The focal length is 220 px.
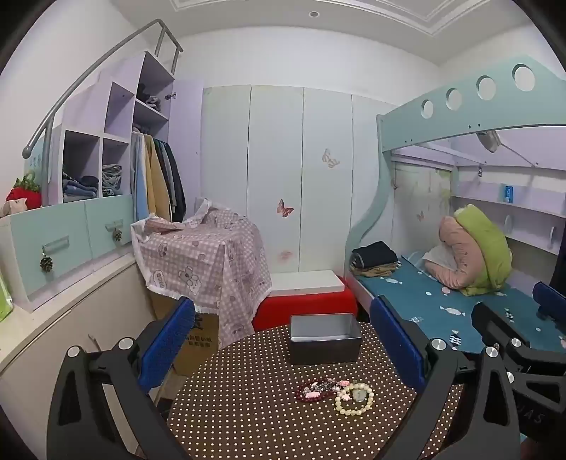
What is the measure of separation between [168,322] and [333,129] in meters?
1.706

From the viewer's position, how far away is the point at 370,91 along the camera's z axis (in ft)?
4.748

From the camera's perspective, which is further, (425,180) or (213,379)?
(425,180)

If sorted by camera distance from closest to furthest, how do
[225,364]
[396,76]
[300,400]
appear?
[300,400] < [225,364] < [396,76]

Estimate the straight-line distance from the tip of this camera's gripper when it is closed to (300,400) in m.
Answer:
0.293

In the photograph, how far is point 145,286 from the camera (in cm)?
88.3

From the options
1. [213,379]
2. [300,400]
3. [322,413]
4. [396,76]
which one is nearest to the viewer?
[322,413]

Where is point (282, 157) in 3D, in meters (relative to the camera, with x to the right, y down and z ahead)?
(-0.006, -0.574, 1.516)

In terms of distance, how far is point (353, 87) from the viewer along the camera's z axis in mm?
1433

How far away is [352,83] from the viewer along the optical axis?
56.07 inches

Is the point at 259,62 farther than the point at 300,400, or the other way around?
the point at 259,62

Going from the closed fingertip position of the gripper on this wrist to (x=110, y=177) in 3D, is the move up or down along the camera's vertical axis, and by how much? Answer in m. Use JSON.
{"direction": "up", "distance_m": 0.320}

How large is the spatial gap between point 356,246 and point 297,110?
1140mm

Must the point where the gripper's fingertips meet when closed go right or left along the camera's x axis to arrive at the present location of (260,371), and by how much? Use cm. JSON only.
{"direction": "left", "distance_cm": 4.6}

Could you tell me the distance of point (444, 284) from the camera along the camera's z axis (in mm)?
1195

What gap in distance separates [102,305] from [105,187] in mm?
538

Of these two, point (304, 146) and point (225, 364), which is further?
point (304, 146)

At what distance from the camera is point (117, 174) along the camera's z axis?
841 mm

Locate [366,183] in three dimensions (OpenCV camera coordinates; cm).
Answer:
(65.1, -42.3, 160.0)

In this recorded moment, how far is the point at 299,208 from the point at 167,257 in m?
1.027

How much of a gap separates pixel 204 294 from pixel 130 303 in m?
0.351

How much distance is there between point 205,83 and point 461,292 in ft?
7.859

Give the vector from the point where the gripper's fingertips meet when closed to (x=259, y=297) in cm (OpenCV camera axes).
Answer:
(-14.9, 33.8, 118.3)

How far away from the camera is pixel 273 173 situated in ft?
5.040

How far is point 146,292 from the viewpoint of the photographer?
2.888ft

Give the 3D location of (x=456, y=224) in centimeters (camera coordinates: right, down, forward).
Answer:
(124.1, -8.9, 120.9)

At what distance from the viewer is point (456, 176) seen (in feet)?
5.230
